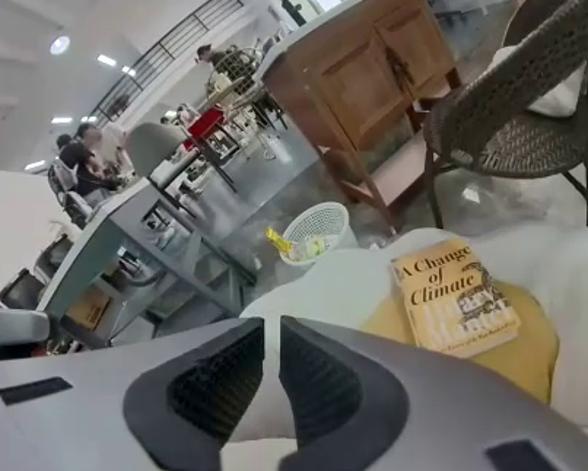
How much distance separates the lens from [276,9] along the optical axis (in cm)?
373.7

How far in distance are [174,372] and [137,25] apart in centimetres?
759.0

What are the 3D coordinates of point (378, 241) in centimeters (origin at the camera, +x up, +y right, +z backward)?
(-2.8, 35.8, -91.7)

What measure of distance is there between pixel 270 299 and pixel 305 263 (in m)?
0.172

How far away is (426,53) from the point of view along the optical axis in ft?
1.818

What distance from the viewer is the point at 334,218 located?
0.816 meters

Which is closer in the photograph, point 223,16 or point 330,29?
point 330,29

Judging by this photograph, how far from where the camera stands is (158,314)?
3.879ft

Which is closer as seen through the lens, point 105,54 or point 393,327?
point 393,327

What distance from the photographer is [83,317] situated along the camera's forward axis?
1.657 m

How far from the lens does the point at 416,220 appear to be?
2.793ft

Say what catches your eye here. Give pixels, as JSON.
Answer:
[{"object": "woven chair", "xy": [539, 82]}]

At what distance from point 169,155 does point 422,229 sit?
4.854ft

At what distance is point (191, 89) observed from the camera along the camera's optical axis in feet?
16.190

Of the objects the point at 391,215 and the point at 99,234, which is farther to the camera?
the point at 391,215

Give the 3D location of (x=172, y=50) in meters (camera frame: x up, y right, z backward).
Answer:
(5.070, -3.238, -4.251)

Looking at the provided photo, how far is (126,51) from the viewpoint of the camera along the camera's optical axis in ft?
12.312

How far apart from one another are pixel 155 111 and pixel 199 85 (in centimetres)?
150.3
